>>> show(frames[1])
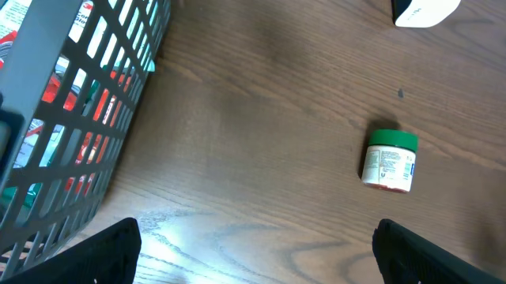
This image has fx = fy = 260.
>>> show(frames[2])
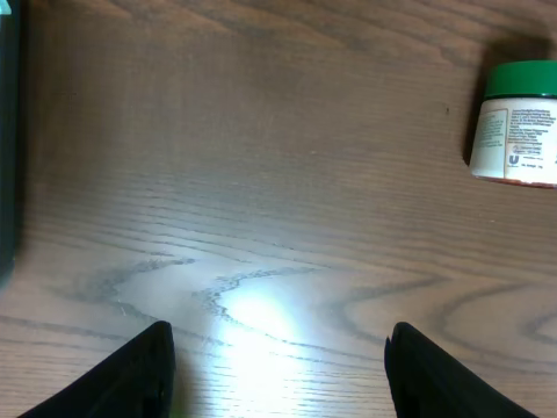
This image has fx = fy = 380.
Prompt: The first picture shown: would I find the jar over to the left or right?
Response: right

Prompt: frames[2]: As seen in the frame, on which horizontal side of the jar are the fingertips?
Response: left

